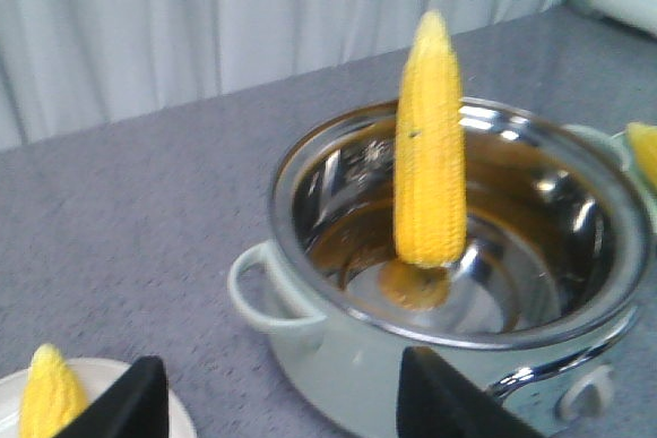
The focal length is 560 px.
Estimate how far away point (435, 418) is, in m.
0.097
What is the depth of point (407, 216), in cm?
39.7
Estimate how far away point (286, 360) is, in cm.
37.7
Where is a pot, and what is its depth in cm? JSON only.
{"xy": [525, 314], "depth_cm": 40.6}
